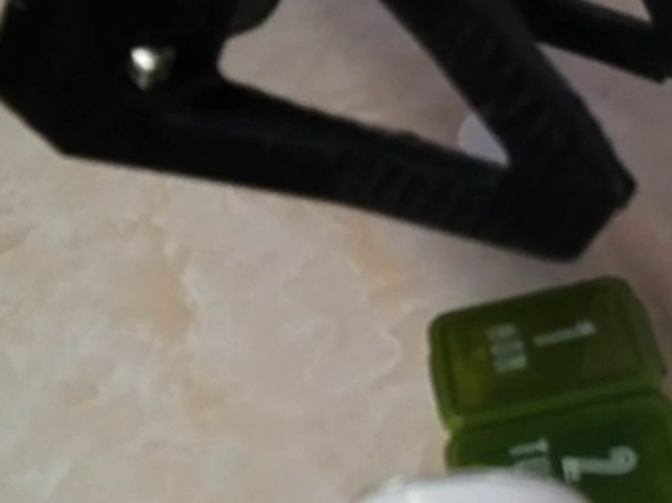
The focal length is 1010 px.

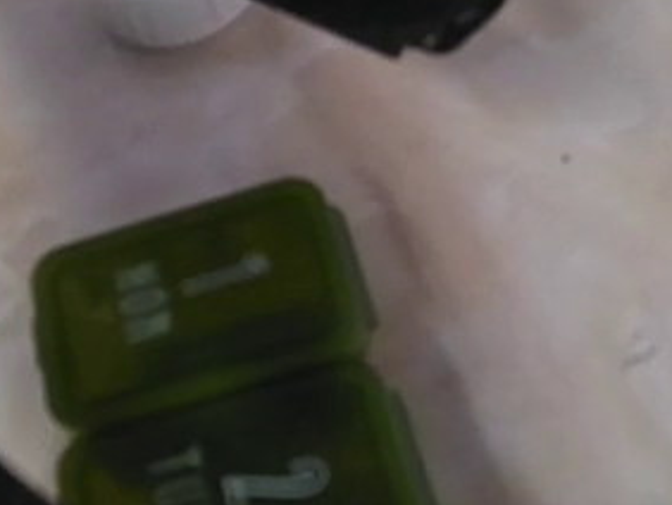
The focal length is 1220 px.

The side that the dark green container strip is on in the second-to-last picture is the right.
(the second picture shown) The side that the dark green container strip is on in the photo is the left.
